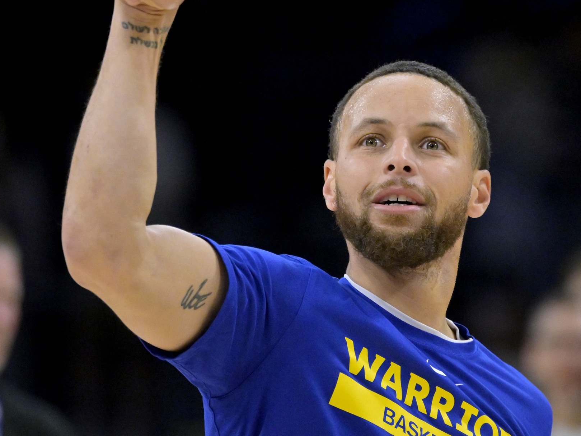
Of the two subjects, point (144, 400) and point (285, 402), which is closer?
point (285, 402)

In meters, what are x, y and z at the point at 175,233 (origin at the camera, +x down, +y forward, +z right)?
(0.03, 3.99, -0.22)

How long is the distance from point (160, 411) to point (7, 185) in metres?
2.19

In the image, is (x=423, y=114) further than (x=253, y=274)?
Yes

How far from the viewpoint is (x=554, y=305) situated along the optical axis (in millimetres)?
12039

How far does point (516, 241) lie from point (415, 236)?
41.0 ft

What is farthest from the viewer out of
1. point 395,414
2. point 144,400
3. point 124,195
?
point 144,400

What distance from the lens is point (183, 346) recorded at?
13.1 ft

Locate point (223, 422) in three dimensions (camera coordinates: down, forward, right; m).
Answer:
(0.43, 4.33, -0.14)

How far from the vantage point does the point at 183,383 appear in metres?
16.5

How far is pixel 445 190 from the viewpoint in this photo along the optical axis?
502cm

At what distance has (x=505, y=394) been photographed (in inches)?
208

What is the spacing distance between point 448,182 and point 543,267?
39.1 feet

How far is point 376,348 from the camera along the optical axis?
4599 millimetres

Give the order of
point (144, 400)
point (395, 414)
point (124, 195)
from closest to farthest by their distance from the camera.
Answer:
1. point (124, 195)
2. point (395, 414)
3. point (144, 400)

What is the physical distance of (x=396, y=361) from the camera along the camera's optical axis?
4.65 m

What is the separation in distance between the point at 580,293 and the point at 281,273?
8.78 meters

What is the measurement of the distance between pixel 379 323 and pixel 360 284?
0.38 metres

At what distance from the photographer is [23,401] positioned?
9.80 m

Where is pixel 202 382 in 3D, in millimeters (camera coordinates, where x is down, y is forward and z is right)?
(335, 4172, -179)

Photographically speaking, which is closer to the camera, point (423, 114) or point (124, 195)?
point (124, 195)

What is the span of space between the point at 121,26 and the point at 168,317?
0.56m

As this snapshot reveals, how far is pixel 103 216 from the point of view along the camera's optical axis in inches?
143
